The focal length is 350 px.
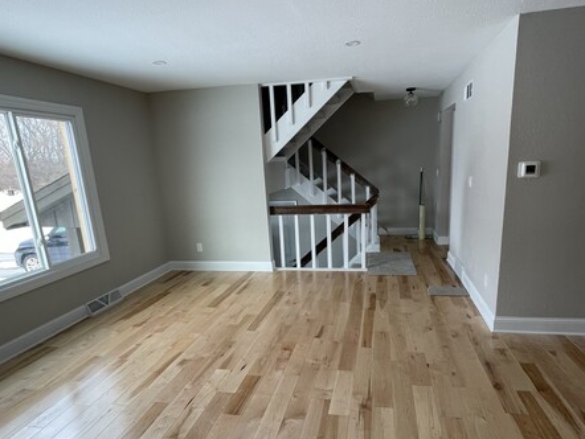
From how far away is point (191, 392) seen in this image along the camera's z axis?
2.27 m

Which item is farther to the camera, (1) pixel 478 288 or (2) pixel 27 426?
(1) pixel 478 288

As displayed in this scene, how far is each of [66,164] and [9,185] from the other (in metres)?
0.59

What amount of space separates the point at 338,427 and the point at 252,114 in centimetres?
364

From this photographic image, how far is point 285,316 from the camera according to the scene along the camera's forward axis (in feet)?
10.8

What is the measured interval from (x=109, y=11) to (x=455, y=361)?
3.18m

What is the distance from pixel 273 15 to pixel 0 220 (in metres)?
2.70

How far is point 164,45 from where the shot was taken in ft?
9.47

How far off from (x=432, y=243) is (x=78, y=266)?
487cm

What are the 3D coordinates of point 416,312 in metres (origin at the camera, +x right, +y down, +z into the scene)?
(1.19, 0.89, 3.18)

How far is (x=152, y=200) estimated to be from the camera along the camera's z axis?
15.6 ft

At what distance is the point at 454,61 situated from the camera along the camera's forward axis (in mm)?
3571

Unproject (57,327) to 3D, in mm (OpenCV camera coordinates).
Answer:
(-2128, 1002, 3296)

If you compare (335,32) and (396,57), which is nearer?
(335,32)

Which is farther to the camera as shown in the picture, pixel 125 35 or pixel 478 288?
pixel 478 288

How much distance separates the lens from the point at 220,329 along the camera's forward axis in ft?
10.3

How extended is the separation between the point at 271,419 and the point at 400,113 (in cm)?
564

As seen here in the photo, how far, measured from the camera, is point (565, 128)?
7.95ft

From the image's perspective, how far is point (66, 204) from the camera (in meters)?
3.58

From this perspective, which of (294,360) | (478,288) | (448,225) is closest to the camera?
(294,360)

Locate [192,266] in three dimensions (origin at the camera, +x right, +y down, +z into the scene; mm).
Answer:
(-1381, 683, 4994)

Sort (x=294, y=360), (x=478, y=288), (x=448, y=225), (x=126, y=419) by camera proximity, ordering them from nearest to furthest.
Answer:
1. (x=126, y=419)
2. (x=294, y=360)
3. (x=478, y=288)
4. (x=448, y=225)

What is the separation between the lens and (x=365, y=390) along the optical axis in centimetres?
212
